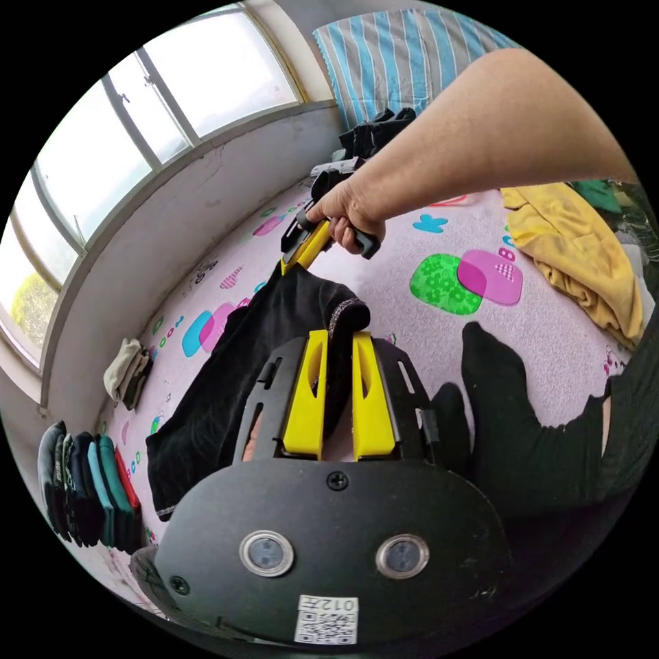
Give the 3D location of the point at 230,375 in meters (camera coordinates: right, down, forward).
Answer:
(-0.209, 0.083, 0.362)

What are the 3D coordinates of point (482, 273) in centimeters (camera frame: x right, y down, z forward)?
(30.7, -12.4, 31.2)

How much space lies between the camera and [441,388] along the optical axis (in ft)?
0.80

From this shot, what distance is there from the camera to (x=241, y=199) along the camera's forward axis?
86.5 centimetres

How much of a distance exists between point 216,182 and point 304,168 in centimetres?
59.0

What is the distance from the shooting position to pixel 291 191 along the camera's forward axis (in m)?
0.94

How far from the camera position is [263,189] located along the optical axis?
913 millimetres

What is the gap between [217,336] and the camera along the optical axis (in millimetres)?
480

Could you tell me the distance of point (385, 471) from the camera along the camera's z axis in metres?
0.05

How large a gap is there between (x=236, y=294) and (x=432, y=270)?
0.54m

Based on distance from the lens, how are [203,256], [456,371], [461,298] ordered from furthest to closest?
[203,256]
[461,298]
[456,371]

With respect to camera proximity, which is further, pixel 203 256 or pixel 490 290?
pixel 203 256

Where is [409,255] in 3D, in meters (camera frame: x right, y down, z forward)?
(0.175, -0.178, 0.395)

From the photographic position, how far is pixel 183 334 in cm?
56.4

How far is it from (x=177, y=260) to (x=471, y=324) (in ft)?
4.01

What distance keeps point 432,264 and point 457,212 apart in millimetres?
263

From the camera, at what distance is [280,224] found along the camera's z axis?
0.72 meters

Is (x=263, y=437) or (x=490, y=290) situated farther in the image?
(x=490, y=290)

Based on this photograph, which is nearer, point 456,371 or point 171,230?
point 456,371

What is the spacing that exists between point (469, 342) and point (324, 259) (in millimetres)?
388

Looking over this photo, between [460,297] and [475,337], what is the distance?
0.10 meters

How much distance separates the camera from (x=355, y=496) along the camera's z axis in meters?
0.04

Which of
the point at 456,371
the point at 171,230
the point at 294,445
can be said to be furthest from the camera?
the point at 171,230
